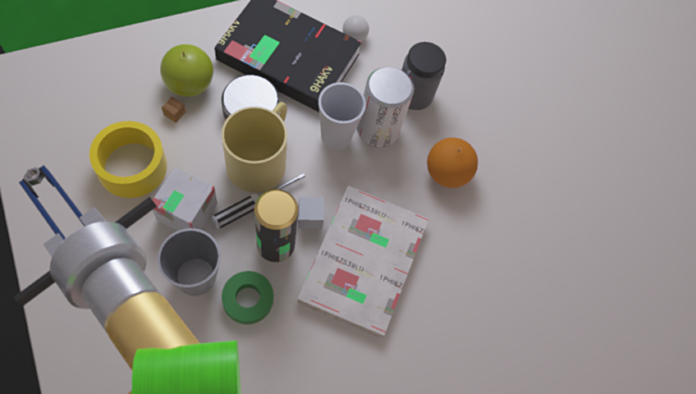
### What is the distance between the camera and the book near (x=364, y=262)?
Approximately 92.1 cm

### Between point (x=215, y=373) and the jar near (x=424, y=72), which is at greater depth?
The jar near (x=424, y=72)

### Need depth of point (x=231, y=296) from the camera.
Approximately 88.3 cm

